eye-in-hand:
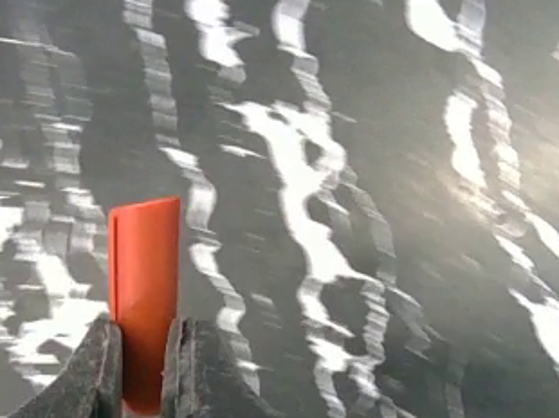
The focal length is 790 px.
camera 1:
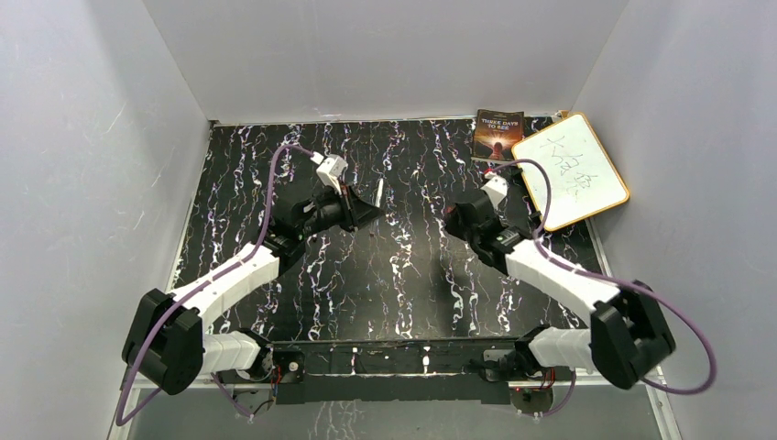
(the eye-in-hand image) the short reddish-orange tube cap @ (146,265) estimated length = 0.039 m.
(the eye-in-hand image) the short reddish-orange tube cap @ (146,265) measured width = 0.013 m.
